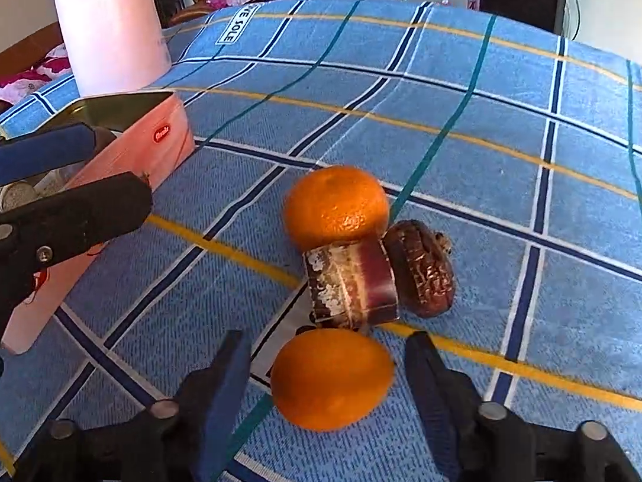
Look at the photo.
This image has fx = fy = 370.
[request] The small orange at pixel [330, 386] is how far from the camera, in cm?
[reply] 10.2
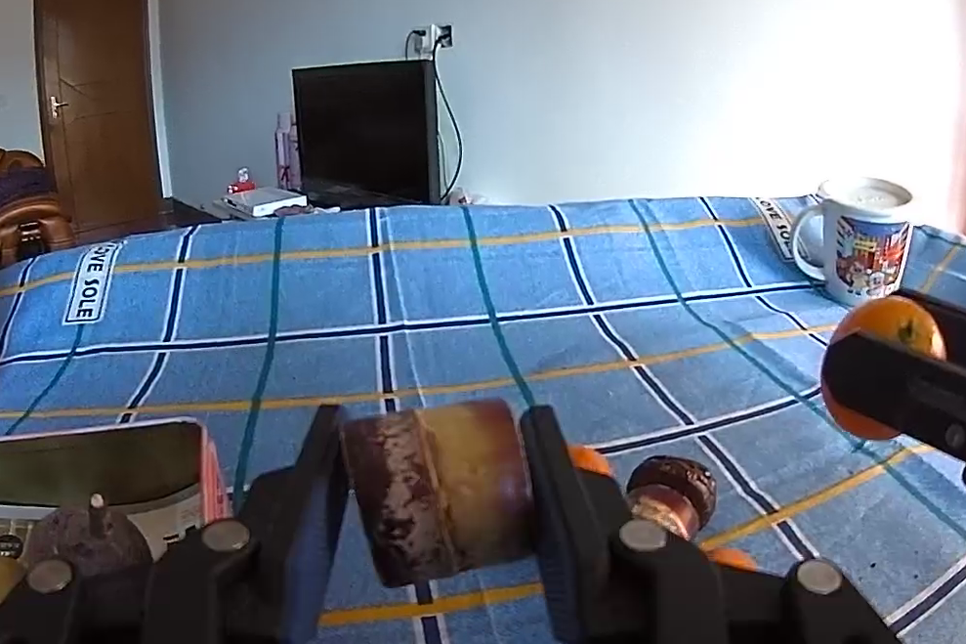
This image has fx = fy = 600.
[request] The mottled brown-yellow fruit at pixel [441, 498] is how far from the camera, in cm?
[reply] 9.2
